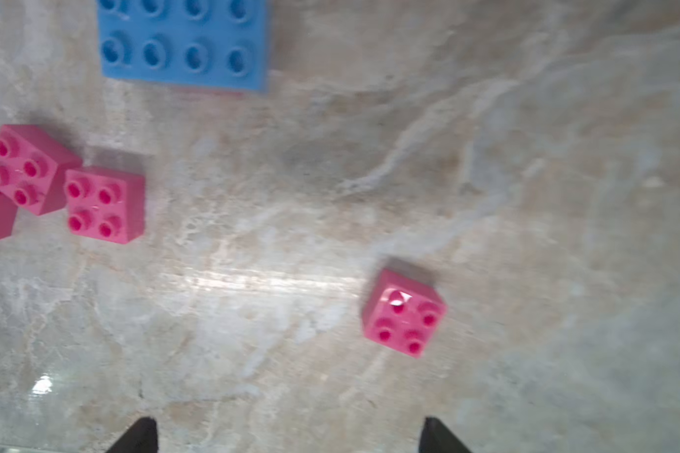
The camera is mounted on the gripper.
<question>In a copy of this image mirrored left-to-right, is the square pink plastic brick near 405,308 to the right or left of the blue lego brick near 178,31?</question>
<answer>Left.</answer>
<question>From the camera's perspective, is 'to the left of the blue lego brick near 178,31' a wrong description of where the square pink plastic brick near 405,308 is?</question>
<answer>Yes.</answer>
